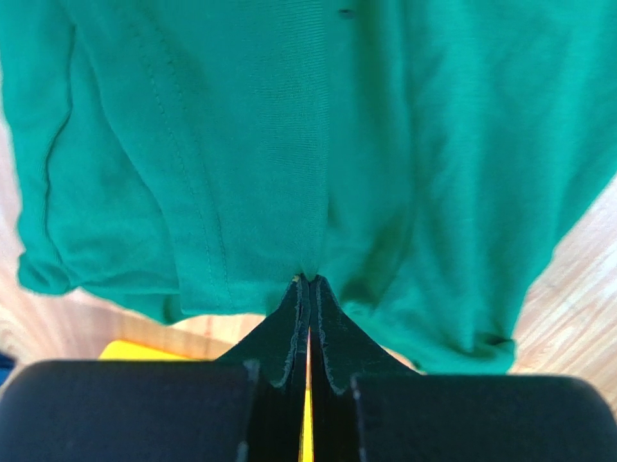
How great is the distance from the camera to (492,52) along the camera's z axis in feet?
0.40

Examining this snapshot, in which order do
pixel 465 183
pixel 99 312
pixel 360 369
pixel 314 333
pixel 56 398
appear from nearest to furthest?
pixel 56 398
pixel 360 369
pixel 314 333
pixel 465 183
pixel 99 312

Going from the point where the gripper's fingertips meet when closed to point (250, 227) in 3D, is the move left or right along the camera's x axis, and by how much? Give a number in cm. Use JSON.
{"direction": "left", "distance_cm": 2.4}

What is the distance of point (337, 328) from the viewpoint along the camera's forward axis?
97 mm

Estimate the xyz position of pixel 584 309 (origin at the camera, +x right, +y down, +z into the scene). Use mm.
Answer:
(129, 37, 191)

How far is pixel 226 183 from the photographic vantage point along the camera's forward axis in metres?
0.16

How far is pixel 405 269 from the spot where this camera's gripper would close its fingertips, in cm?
3.9

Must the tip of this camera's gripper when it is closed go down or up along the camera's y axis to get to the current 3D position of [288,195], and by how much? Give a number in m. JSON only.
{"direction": "up", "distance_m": 0.034}

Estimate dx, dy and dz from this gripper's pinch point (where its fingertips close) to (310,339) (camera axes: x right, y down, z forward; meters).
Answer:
(-0.001, 0.003, -0.057)

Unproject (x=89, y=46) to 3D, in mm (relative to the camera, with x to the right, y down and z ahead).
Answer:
(-74, -62, 141)

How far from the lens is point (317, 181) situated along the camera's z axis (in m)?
0.16

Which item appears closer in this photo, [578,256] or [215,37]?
[215,37]

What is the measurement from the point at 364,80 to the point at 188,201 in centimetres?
8.2

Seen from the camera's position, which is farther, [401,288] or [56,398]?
[401,288]

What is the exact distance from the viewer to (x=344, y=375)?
0.224ft

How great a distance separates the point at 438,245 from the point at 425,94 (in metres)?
0.06

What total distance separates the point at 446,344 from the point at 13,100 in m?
0.19

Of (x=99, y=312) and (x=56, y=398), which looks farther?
(x=99, y=312)

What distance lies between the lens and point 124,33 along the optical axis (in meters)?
0.14

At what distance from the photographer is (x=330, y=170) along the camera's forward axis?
15.4 cm

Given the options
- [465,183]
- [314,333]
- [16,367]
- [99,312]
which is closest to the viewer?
[314,333]

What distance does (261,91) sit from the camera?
0.14 meters

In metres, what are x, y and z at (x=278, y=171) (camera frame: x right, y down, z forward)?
(-0.011, -0.022, 0.154)

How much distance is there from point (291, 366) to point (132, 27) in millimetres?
122

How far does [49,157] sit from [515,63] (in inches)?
6.90

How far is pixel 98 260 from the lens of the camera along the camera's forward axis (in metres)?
0.19

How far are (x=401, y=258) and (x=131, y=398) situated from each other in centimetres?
13.8
